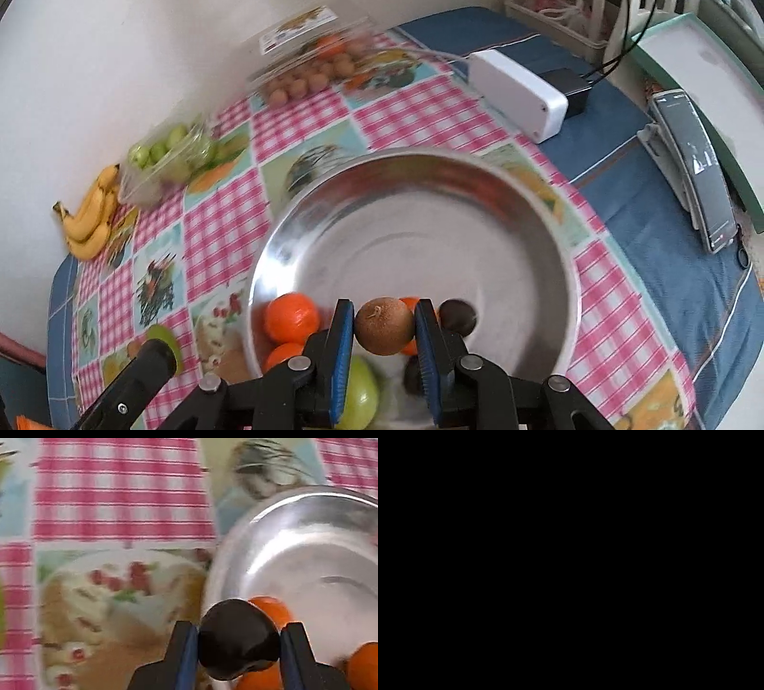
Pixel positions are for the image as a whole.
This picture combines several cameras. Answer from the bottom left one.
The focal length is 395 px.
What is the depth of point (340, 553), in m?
0.297
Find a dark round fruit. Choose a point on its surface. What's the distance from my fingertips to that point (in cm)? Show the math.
Where the fingertips would meet: at (233, 631), depth ≈ 13.1 cm
Dark round fruit: at (235, 640), depth ≈ 11.5 cm
Ahead = object depth - fingertip depth = 11.5 - 13.1 = -1.6 cm
Right of the fingertips ≈ 0.1 cm
Down from the fingertips ≈ -0.1 cm
Distance = sqrt(ahead^2 + right^2 + down^2) = sqrt((-1.6)^2 + 0.1^2 + (-0.1)^2) = 1.6 cm
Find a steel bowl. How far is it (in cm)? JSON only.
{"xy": [330, 526], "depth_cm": 29.6}
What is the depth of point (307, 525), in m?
0.287
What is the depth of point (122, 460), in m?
0.272
